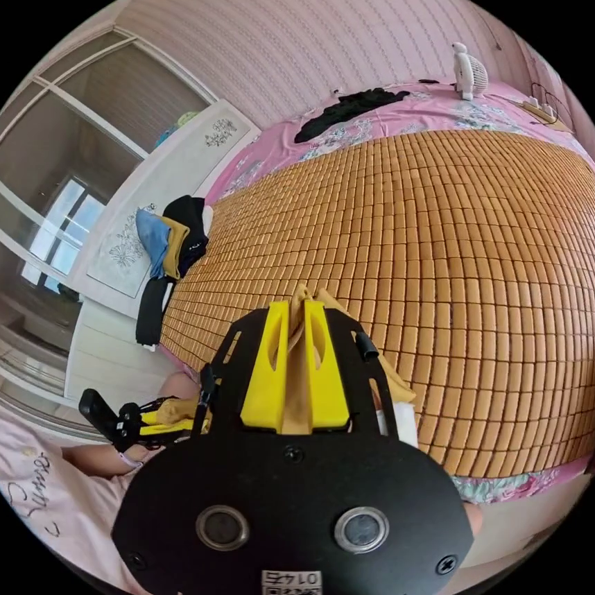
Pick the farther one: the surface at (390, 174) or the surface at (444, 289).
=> the surface at (390, 174)
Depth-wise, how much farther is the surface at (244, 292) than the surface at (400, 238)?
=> 17.2 centimeters
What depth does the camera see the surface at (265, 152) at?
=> 107.9 centimeters
